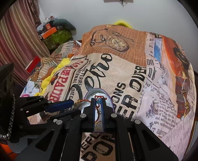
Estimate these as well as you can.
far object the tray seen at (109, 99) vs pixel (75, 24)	pixel (75, 24)
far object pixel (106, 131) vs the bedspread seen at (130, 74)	the bedspread seen at (130, 74)
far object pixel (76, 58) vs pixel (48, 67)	pixel (48, 67)
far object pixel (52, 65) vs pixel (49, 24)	pixel (49, 24)
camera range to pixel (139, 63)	25.7 cm
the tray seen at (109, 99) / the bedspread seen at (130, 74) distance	11.2 cm
